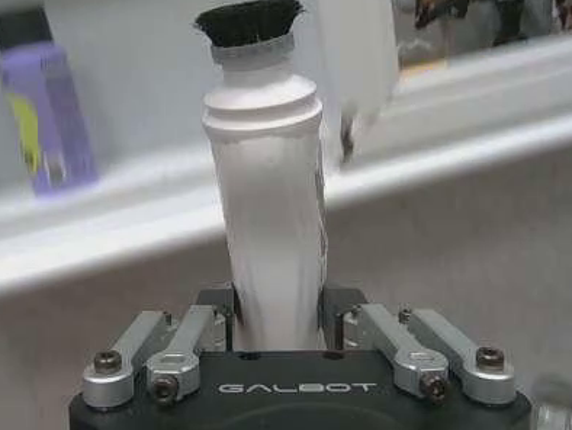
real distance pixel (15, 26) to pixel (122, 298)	240 mm
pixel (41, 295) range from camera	464 mm
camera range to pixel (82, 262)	341 mm
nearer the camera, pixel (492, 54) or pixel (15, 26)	Pixel (15, 26)
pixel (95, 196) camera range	359 mm
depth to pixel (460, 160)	396 mm
